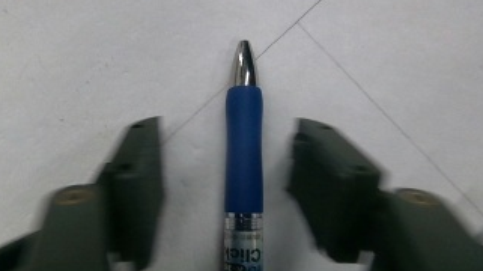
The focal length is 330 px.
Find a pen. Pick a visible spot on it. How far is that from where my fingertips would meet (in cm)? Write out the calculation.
Where the fingertips would meet: at (220, 162), depth ≈ 10.8 cm
Pen: at (244, 179), depth ≈ 9.7 cm
Forward = object depth - fingertip depth = 9.7 - 10.8 = -1.1 cm
Right of the fingertips ≈ 0.7 cm
Down from the fingertips ≈ 0.6 cm
Distance = √(forward² + right² + down²) = √((-1.1)² + 0.7² + 0.6²) = 1.4 cm
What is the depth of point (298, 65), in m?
0.109
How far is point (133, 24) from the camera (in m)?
0.109
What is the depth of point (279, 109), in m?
0.108
